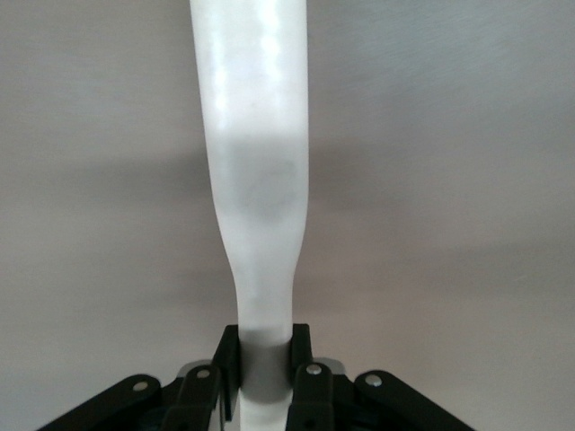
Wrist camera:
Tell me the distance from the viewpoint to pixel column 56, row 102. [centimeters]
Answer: 21.6
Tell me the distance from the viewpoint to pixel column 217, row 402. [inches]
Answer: 4.1
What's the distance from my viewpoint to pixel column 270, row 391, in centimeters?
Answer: 14.7
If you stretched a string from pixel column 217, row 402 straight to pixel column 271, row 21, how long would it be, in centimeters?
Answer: 12.4
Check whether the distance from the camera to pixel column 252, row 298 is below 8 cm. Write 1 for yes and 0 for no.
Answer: 0
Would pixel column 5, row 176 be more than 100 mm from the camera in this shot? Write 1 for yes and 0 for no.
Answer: 1
